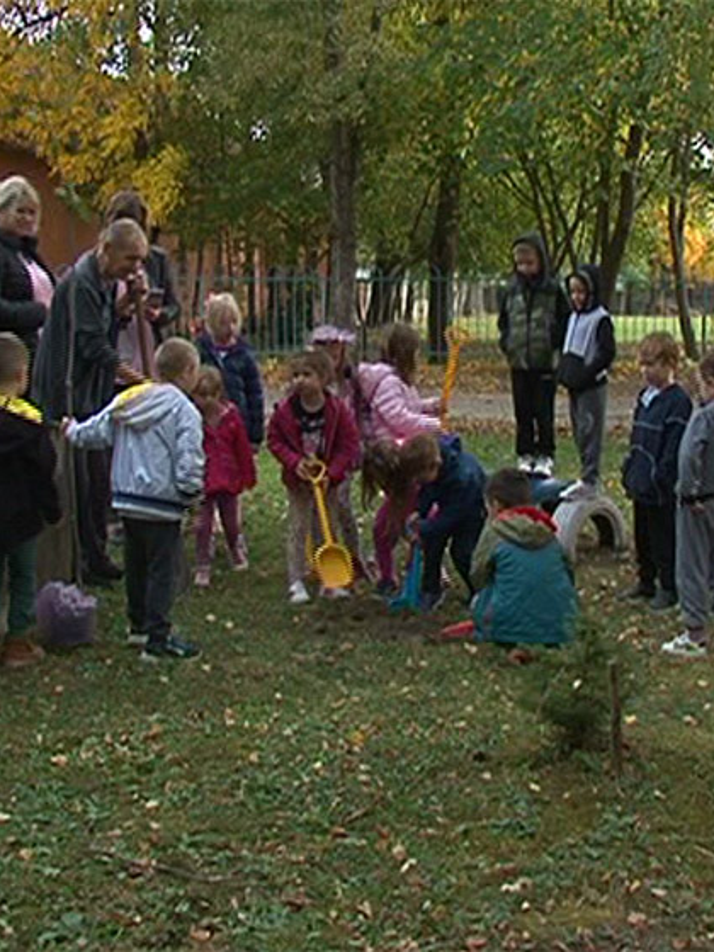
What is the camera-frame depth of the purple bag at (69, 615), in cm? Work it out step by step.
Edge pixels: (61, 581), (61, 650)
Actual size across the line of sight ~ 30.5 cm
Size in pixels = 650 - 581 = 69 px
Focal length ~ 1630 px
Distance from the camera = focal length * actual size / size in pixels = 1630 * 30.5 / 69 = 720.5 cm
